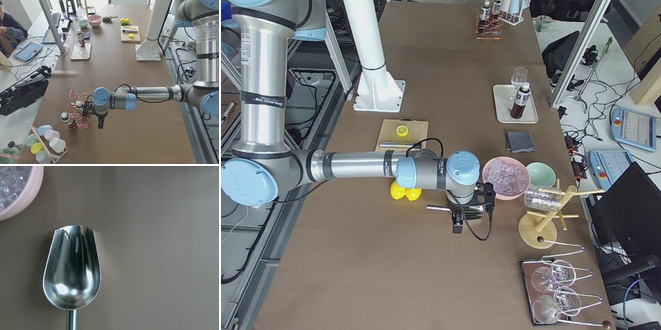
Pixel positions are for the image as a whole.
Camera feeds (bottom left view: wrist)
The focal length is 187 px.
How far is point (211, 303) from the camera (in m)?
0.343
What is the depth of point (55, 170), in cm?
35.5
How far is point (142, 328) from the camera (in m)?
0.348
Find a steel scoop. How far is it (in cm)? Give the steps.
Location: (72, 273)
Opposite edges: (43, 278), (98, 291)
Span in pixels = √((98 - 43)² + (291 - 278)²) = 57 px
Actual span ≈ 9.7 cm
Depth = focal length × actual span / span in pixels = 187 × 9.7 / 57 = 31.8 cm
